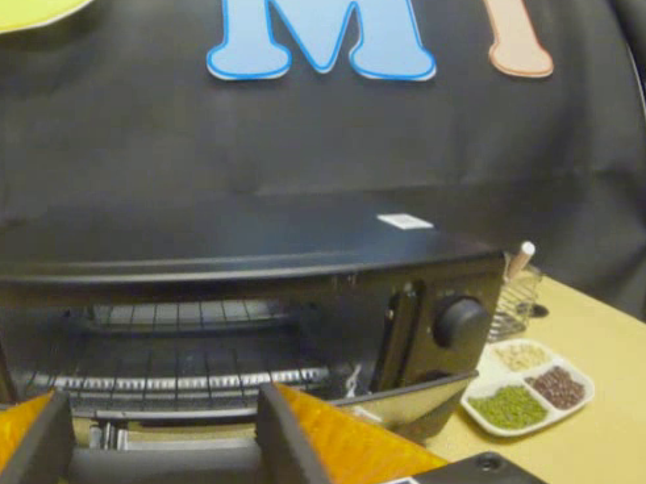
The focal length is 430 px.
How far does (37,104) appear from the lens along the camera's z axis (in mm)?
416

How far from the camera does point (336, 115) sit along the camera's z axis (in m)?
0.57

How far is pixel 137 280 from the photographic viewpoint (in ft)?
0.64

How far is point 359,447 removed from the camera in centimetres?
10.7

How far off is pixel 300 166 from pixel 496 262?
359mm

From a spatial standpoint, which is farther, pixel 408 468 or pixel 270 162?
pixel 270 162

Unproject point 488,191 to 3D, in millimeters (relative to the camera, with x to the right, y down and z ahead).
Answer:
(294, -87, 686)

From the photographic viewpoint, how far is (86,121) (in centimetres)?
44.8

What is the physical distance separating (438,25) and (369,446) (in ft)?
2.30

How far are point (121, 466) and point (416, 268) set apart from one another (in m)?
0.19

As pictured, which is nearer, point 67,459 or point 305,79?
point 67,459

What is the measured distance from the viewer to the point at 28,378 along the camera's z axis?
0.24m

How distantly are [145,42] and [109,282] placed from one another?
1.411 ft

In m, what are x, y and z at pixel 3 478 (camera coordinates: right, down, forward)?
(-0.066, 0.068, 0.064)

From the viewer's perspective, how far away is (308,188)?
1.883ft

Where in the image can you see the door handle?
(166,482)

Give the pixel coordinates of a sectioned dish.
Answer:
[528, 387]

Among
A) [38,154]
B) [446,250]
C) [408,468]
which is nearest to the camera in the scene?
[408,468]

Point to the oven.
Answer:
(219, 307)

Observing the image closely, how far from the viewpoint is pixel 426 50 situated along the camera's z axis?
602mm
